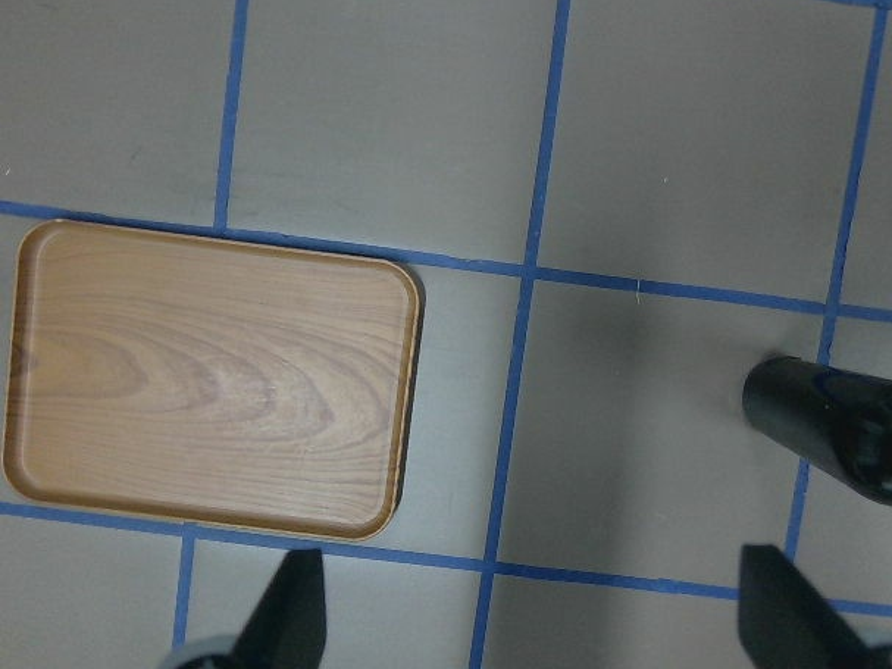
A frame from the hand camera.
Prompt: From the wrist camera, does the wooden tray located at (200, 378) show up left or right of the gripper? Answer in a sentence.
Response: With the gripper as reference, the wooden tray located at (200, 378) sits to the left.

Prompt: Would moving the gripper 6 inches in its pointing direction leave it still before the wooden tray located at (200, 378)? Write 1 for yes and 0 for no.
Response: 1

